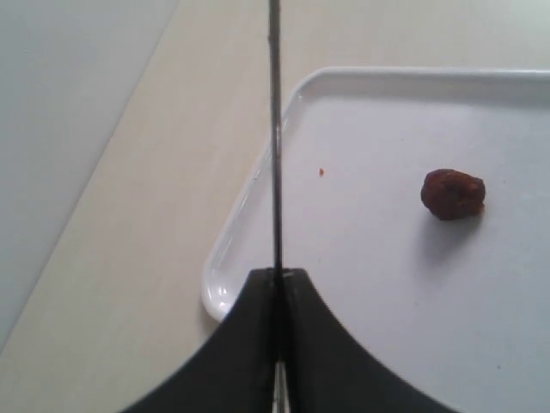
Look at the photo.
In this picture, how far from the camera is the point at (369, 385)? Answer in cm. 6.5
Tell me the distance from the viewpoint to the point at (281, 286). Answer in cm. 10.3
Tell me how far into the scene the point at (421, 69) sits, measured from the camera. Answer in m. 0.277
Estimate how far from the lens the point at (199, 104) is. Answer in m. 0.393
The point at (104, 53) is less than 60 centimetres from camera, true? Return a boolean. True
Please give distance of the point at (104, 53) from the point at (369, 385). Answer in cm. 43.9
